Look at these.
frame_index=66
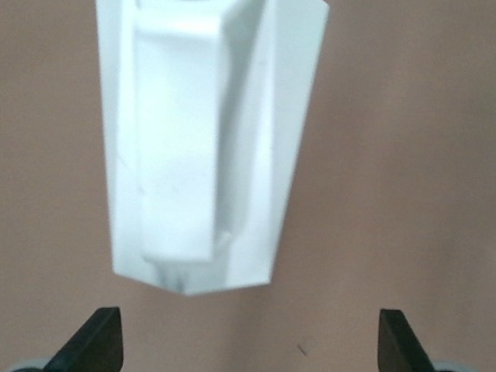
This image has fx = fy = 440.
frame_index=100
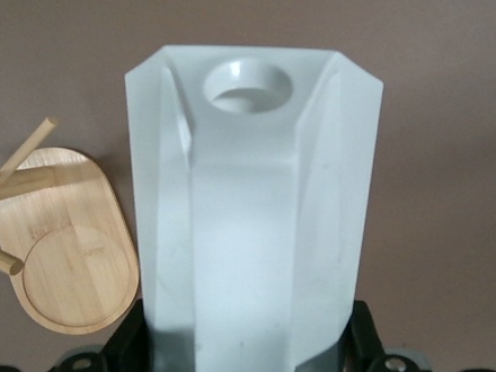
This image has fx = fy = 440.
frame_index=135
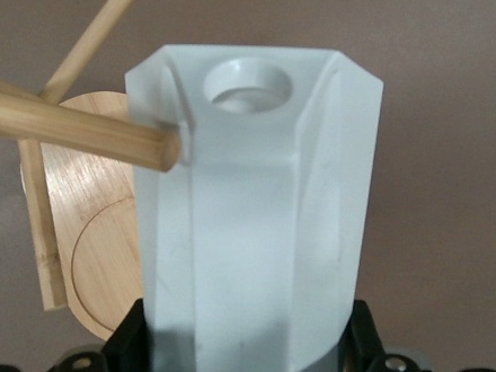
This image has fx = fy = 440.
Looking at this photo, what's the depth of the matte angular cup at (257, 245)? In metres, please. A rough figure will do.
0.11 m
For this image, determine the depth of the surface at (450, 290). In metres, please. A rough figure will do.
0.42 m
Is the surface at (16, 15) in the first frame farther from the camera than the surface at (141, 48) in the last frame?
yes
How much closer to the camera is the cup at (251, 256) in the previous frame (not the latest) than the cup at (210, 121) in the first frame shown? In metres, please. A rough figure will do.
0.03 m
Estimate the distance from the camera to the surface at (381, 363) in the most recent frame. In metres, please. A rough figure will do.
0.11 m
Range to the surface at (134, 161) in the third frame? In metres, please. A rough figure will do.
0.10 m
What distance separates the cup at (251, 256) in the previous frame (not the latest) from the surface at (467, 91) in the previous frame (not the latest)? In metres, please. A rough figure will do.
0.56 m
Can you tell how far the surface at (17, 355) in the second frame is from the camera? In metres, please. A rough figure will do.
0.53 m
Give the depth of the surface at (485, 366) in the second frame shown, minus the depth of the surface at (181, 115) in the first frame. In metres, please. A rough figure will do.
0.46 m
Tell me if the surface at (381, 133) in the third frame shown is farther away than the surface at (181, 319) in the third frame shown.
yes
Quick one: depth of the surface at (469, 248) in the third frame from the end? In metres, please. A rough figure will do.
0.65 m
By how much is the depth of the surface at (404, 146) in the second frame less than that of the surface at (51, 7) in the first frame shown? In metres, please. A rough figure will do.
0.14 m
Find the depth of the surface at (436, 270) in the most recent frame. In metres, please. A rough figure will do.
0.42 m
